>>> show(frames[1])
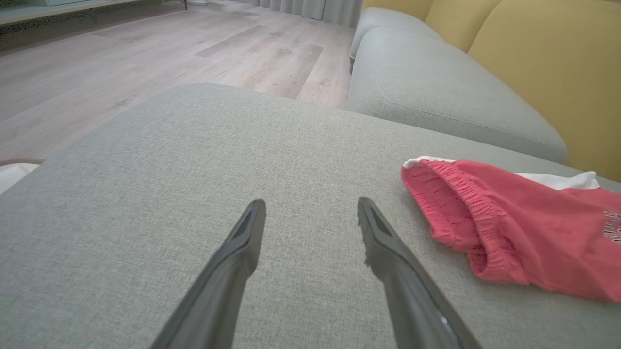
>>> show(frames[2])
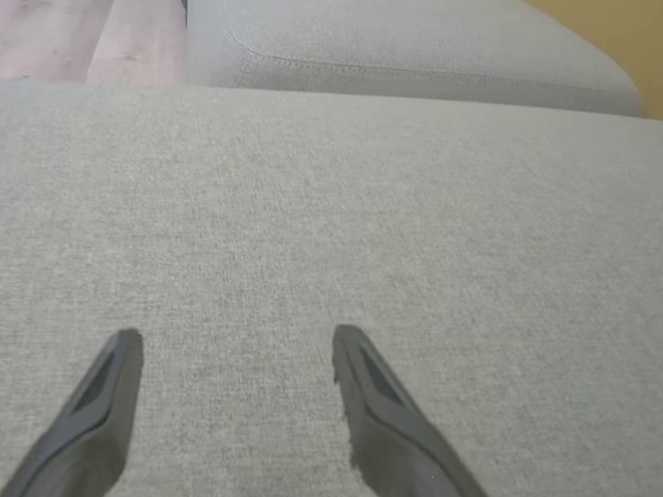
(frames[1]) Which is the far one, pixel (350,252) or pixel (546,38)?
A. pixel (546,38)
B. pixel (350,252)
A
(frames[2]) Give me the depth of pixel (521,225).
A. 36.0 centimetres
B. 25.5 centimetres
B
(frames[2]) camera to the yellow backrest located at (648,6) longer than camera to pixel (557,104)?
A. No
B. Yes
B
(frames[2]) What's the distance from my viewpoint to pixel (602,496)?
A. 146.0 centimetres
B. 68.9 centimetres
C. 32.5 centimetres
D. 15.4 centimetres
D
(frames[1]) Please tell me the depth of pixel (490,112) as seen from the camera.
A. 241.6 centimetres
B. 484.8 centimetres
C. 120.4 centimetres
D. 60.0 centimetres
D
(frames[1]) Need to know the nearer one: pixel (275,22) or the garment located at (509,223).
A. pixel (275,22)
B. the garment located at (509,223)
B
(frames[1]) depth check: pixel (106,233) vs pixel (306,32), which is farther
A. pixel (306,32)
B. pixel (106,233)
A
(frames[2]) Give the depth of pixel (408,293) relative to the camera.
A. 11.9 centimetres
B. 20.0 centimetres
B
